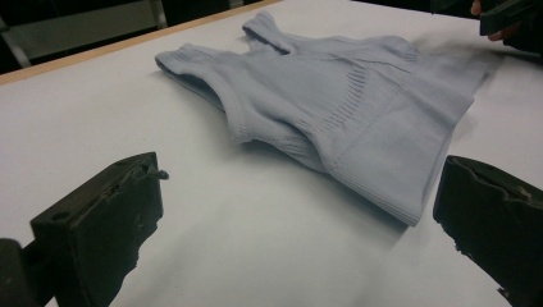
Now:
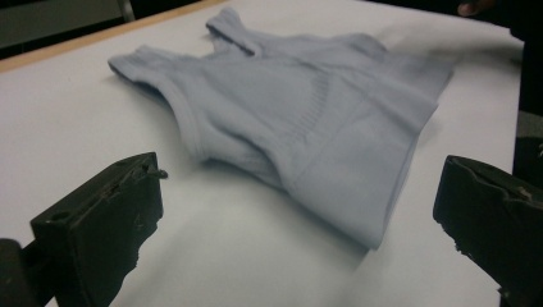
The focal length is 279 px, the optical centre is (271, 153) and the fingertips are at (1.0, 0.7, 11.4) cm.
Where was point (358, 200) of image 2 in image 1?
[396, 181]
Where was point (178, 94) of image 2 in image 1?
[223, 83]
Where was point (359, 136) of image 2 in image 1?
[395, 125]
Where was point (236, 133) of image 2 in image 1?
[278, 117]
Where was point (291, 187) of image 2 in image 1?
[331, 166]
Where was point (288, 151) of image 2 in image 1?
[328, 135]
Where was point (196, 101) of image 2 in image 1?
[240, 89]
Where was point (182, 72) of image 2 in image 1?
[226, 65]
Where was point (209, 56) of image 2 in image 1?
[247, 54]
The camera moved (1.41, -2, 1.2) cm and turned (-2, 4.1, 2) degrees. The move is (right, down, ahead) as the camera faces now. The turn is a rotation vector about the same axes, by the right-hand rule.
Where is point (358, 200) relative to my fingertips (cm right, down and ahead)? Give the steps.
In image 1: (396, 181)
Lens distortion: small
With the camera's turn undone = (396, 181) rotated by (2, -4.1, -2) degrees = (373, 167)
Parallax in y = 167 - 200 = -33 px
Pixels from centre = 167 - 153 = 14 px
Depth = (focal length * move down - pixels from centre * move ahead) / parallax = (279 * (-2) - 14 * 1.2) / (-33) = (-558 - 16.8) / (-33) = -574.8 / (-33) = 17.4 cm
Right of the camera = (x - centre x) * depth / focal length = (358 - 271) * 17.4 / 279 = 5.4 cm
Down from the camera = (y - centre y) * depth / focal length = (200 - 153) * 17.4 / 279 = 2.9 cm
From the fingertips = (right, down, depth) - fingertips = (5.4, 2.9, 17.4) - (1.0, 0.7, 11.4) = (4.4, 2.2, 6.0) cm
Between the fingers? no
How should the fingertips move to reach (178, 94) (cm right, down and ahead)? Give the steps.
In image 1: (223, 83)
Lens distortion: small
With the camera's turn undone = (223, 83) rotated by (2, -4.1, -2) degrees = (199, 73)
Parallax in x = 199 - 178 = 21 px
Pixels from centre = 199 - 271 = -72 px
Depth = (focal length * move right - pixels from centre * move ahead) / parallax = (279 * 1.41 - (-72) * 1.2) / 21 = (393.39 - (-86.4)) / 21 = 479.79 / 21 = 22.8 cm
Right of the camera = (x - centre x) * depth / focal length = (178 - 271) * 22.8 / 279 = -7.6 cm
Down from the camera = (y - centre y) * depth / focal length = (94 - 153) * 22.8 / 279 = -4.8 cm
From the fingertips = (right, down, depth) - fingertips = (-7.6, -4.8, 22.8) - (1.0, 0.7, 11.4) = (-8.6, -5.5, 11.4) cm
Between the fingers? no
